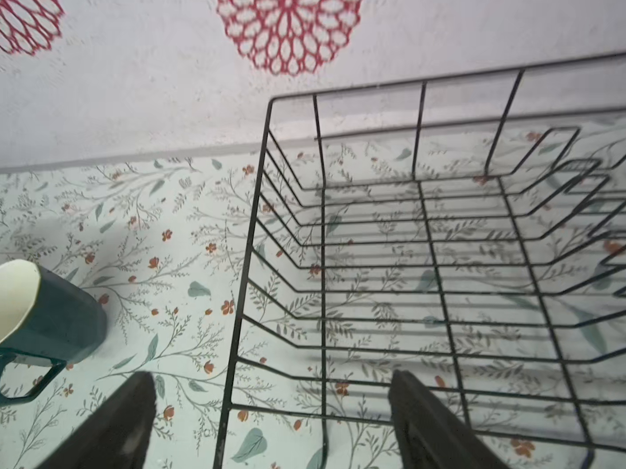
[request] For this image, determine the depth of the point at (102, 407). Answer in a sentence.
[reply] The point at (102, 407) has a depth from the camera of 7.1 cm.
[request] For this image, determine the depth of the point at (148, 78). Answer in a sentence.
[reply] The point at (148, 78) has a depth from the camera of 39.8 cm.
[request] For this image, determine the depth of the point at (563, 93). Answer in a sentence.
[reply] The point at (563, 93) has a depth from the camera of 43.0 cm.
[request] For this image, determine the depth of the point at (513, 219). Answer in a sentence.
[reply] The point at (513, 219) has a depth from the camera of 35.2 cm.
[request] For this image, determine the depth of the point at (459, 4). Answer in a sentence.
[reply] The point at (459, 4) has a depth from the camera of 34.1 cm.
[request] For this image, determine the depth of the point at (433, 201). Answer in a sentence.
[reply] The point at (433, 201) has a depth from the camera of 37.4 cm.
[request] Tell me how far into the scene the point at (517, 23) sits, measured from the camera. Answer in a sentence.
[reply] From the viewpoint of this photo, the point at (517, 23) is 36.0 cm away.
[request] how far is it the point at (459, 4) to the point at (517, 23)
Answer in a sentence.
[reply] The segment joining the point at (459, 4) and the point at (517, 23) has a length of 7.3 cm.
